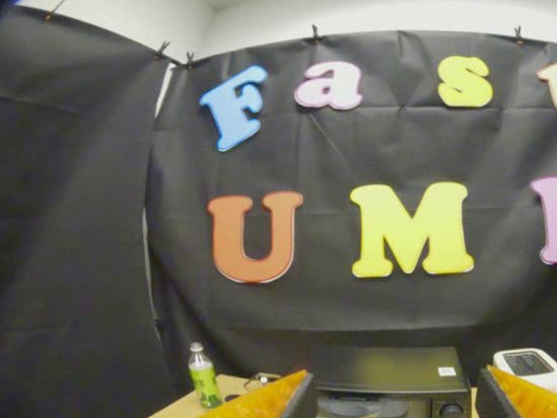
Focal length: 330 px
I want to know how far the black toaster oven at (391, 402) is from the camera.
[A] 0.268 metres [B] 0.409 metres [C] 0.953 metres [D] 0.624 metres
B
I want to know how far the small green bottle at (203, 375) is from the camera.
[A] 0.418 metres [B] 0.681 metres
B
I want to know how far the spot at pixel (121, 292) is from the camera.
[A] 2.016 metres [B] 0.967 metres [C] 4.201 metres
B
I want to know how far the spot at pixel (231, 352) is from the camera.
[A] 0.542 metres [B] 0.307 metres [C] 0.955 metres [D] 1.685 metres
C
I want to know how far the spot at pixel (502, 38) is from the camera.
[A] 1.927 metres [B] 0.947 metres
B
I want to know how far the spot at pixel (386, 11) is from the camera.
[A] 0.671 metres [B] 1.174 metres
B
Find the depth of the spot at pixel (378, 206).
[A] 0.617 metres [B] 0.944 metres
B
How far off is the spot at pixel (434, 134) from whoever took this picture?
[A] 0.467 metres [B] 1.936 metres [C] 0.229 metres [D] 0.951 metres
D
